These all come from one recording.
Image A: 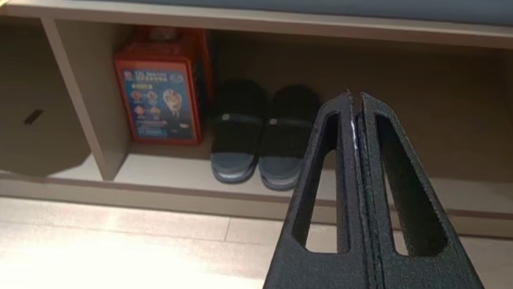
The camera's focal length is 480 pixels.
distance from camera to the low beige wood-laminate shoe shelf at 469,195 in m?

0.837

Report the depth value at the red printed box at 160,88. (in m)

0.882

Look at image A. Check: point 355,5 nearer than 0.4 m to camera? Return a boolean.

false

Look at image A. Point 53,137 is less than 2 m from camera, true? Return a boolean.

true

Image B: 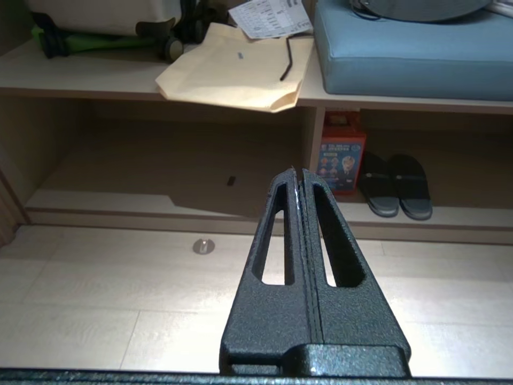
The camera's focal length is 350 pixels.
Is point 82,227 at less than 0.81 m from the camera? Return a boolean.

false

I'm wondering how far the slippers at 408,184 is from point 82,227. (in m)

0.958

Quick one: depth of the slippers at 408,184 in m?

1.008

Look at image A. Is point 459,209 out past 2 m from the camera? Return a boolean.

false

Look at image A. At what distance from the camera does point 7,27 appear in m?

1.284

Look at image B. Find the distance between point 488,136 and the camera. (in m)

1.234

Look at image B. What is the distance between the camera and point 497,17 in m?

0.832

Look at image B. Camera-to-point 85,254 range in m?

0.946

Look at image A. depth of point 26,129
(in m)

1.027

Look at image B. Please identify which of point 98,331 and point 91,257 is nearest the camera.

point 98,331

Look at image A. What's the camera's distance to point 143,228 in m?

0.921

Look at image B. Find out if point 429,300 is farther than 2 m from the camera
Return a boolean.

false

